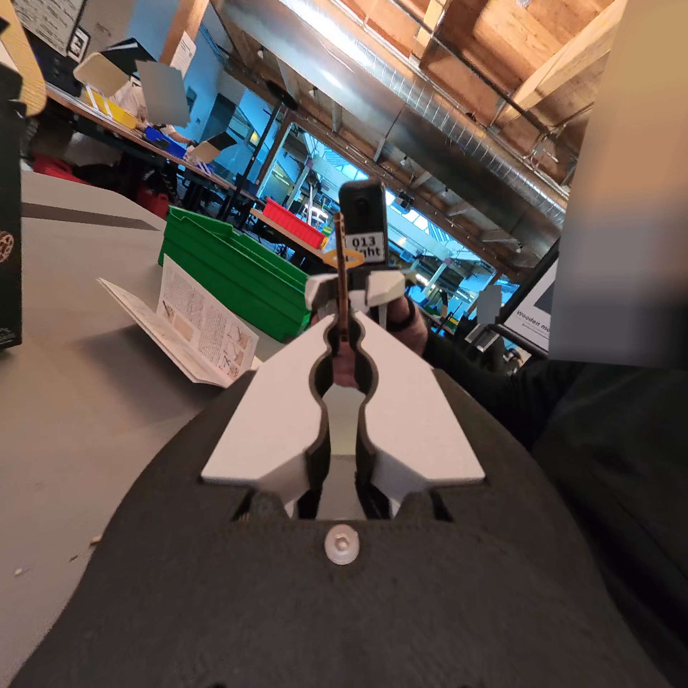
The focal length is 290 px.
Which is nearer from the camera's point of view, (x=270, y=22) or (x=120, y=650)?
(x=120, y=650)

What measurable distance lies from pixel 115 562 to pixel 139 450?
0.657 feet

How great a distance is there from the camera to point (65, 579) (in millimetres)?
139

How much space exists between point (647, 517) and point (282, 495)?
0.945 ft

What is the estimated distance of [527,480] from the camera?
0.063 m

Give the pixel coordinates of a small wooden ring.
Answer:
[356,259]

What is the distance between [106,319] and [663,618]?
1.694 feet

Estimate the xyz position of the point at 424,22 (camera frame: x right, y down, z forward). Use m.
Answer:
(0.777, -3.107, 2.789)

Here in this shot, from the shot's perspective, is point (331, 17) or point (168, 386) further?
point (331, 17)

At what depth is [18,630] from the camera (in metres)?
0.120

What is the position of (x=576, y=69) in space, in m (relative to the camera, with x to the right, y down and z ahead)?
(1.892, -2.229, 2.346)

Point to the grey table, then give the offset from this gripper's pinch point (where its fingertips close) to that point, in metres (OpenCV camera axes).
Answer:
(74, 372), offset (-0.221, 0.039, 0.085)

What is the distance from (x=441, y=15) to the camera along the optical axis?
2617 millimetres

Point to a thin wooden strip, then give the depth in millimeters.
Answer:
(341, 283), 140 millimeters

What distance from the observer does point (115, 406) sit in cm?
23.2

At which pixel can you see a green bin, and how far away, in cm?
(238, 268), 48.9 cm

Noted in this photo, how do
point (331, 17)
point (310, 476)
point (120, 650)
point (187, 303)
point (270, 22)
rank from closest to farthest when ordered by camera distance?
1. point (120, 650)
2. point (310, 476)
3. point (187, 303)
4. point (331, 17)
5. point (270, 22)

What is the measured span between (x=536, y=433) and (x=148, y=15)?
25.480ft

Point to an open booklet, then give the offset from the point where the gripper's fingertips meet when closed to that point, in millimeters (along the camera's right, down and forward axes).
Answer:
[197,327], offset (-170, -3, 184)

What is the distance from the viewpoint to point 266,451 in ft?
0.226

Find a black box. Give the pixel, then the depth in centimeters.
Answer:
(9, 223), 19.0 centimeters

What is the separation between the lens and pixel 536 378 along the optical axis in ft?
1.350

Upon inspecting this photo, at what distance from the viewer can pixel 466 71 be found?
3346 millimetres
